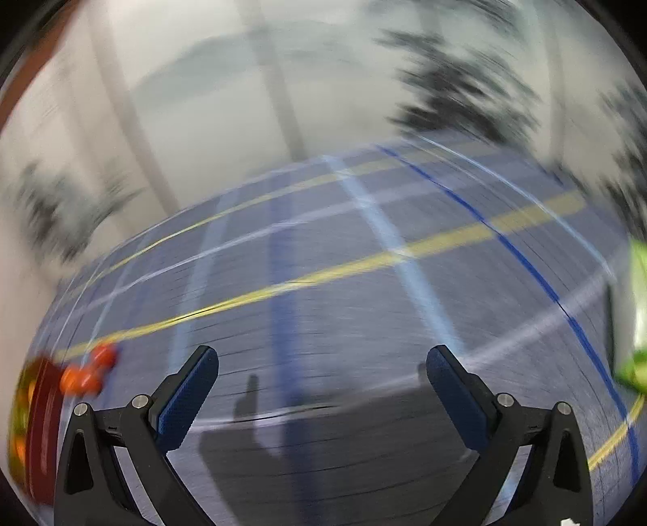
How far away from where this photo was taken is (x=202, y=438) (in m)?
0.124

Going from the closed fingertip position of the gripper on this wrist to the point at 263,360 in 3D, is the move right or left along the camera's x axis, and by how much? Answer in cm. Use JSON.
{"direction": "left", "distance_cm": 4.2}

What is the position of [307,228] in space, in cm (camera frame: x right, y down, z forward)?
(-1.5, -5.0, 27.1)

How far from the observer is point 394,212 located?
0.829 feet

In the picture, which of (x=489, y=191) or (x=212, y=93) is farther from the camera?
(x=212, y=93)

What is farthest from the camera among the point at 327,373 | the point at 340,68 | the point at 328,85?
the point at 328,85

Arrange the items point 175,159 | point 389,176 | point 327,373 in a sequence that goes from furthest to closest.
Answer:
point 175,159, point 389,176, point 327,373

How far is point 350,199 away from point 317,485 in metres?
0.289

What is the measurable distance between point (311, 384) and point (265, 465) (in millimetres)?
59

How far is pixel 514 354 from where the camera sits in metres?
0.113

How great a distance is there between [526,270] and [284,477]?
22.3 cm

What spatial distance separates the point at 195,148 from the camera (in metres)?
0.666

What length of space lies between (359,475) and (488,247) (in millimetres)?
197

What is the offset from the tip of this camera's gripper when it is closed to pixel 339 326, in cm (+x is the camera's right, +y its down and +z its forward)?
(1.1, -0.1, 3.9)

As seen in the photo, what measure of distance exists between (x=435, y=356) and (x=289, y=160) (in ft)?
2.614

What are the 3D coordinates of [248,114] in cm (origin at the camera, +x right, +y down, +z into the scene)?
(-22.9, -49.4, 63.3)

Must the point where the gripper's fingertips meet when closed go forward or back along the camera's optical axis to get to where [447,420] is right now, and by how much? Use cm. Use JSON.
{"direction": "back", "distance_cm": 2.7}

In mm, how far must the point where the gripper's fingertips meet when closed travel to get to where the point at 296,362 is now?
38

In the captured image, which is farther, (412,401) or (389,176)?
(389,176)

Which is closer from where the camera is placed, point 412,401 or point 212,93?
point 412,401

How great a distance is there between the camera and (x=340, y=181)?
1.135 ft

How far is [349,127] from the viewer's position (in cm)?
66.6

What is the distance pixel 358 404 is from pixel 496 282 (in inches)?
5.24

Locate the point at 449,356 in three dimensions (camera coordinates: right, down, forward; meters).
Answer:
(0.053, 0.034, 0.090)

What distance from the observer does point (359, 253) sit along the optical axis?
8.59 inches

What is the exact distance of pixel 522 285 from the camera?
14.4cm

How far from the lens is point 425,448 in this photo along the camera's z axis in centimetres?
9.4
